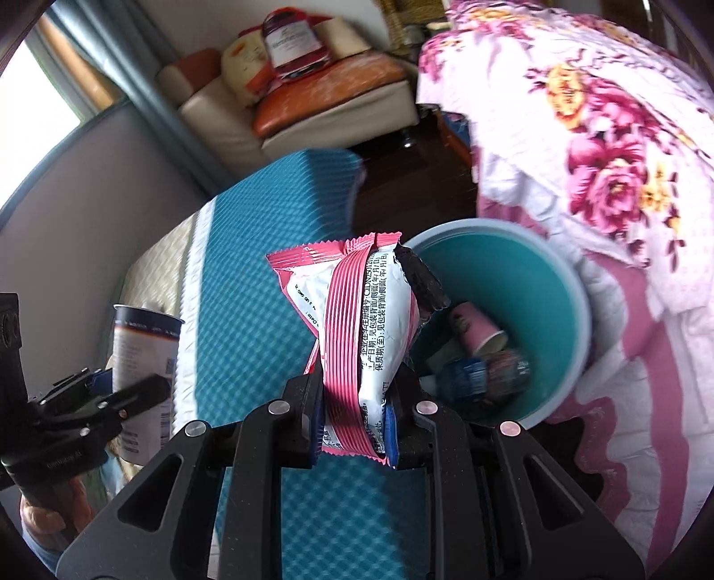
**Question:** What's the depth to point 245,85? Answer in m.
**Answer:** 0.954 meters

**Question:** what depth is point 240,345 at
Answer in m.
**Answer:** 0.255 meters

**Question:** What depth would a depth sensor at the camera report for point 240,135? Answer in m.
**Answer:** 0.880 meters

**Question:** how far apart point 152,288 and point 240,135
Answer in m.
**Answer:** 0.769 meters

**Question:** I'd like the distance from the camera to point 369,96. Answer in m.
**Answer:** 0.839 meters

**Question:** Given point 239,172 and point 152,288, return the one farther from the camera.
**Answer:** Point 239,172

